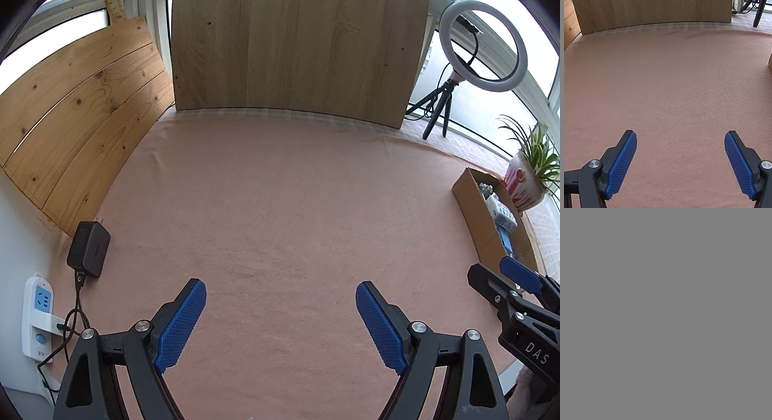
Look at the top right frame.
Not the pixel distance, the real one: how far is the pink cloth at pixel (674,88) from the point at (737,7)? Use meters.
Roughly 0.421 m in a straight line.
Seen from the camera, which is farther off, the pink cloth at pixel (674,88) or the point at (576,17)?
The point at (576,17) sits farther back.
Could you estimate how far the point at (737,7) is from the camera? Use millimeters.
448 mm, roughly.
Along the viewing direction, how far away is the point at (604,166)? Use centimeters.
7.5 cm.
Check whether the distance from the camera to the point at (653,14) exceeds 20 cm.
Yes
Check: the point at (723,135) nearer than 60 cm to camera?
Yes
